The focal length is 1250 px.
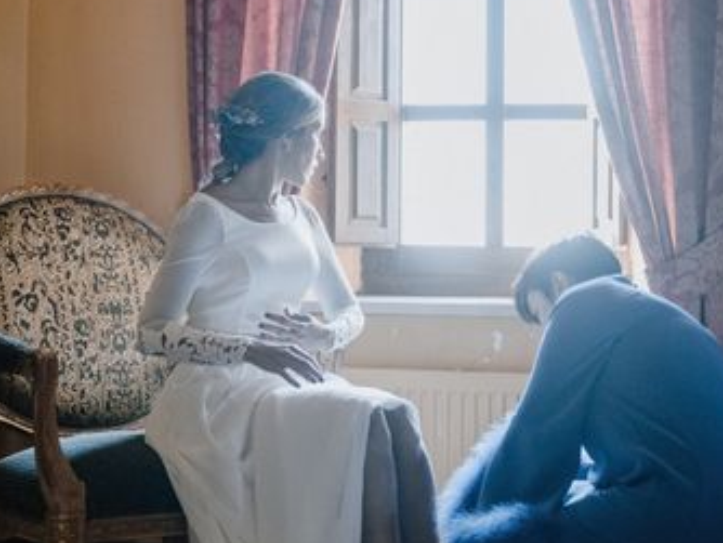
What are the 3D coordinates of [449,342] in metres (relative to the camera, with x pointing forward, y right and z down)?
(3.71, 0.26, 0.21)

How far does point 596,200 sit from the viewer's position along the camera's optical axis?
3799 millimetres

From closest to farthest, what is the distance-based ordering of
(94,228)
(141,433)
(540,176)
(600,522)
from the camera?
(600,522)
(141,433)
(94,228)
(540,176)

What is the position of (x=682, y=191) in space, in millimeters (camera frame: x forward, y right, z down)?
(3312, 862, -215)

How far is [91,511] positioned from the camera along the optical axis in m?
2.61

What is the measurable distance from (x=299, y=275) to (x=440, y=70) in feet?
4.71

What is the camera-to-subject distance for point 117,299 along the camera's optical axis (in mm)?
3350

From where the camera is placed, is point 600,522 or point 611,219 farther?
point 611,219

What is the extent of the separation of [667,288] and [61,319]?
1.60 meters

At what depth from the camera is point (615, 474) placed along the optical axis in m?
2.45

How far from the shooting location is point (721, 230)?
3.29 metres

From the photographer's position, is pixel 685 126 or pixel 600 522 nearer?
pixel 600 522

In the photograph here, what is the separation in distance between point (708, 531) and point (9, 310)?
5.87ft

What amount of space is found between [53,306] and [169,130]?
81cm

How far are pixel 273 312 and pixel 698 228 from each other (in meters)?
1.20

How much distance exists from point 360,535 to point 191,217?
79 centimetres

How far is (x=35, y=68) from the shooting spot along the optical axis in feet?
13.0

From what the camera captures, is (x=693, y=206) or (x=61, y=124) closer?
(x=693, y=206)

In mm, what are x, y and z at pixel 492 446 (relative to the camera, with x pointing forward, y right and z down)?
(2652, 279, 372)

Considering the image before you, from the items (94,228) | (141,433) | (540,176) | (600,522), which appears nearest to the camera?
(600,522)

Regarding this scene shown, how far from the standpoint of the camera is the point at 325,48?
3597 millimetres

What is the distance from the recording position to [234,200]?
2.90m

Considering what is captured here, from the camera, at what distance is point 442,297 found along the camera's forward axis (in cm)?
405
